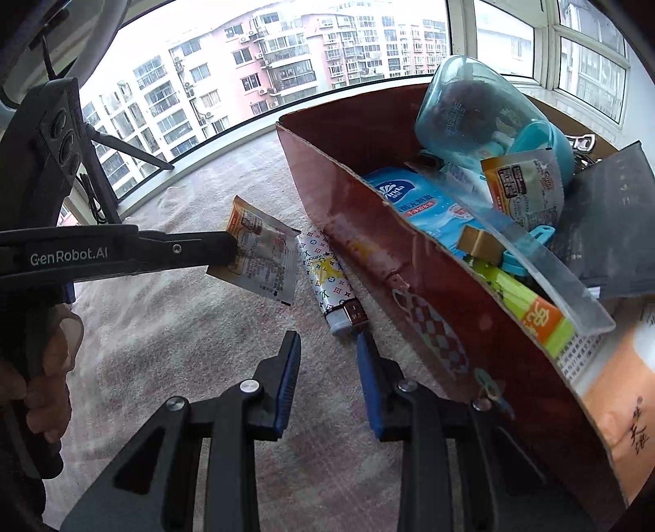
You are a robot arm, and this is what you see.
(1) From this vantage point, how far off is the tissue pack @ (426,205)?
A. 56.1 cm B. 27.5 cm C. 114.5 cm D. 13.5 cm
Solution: D.
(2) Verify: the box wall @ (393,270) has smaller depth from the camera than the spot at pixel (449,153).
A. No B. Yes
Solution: B.
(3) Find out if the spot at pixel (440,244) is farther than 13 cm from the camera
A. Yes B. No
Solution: B.
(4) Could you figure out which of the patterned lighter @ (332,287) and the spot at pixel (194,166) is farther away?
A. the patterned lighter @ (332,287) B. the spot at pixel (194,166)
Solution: B.
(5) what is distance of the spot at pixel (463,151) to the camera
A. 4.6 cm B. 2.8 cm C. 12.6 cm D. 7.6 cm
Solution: C.
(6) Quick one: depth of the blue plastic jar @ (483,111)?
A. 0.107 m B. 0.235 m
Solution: A.
